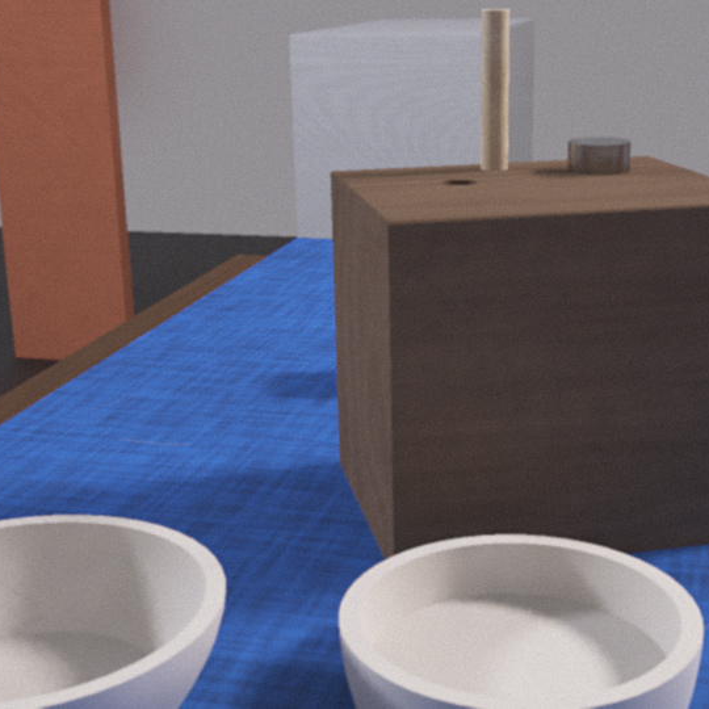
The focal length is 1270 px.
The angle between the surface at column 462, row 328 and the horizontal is 90°.
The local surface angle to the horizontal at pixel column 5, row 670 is 0°.
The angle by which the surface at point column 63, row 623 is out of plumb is 35°.
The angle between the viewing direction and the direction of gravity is 73°.
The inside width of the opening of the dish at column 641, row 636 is 5.8 cm.
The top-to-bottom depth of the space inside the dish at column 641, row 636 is 1.1 cm.
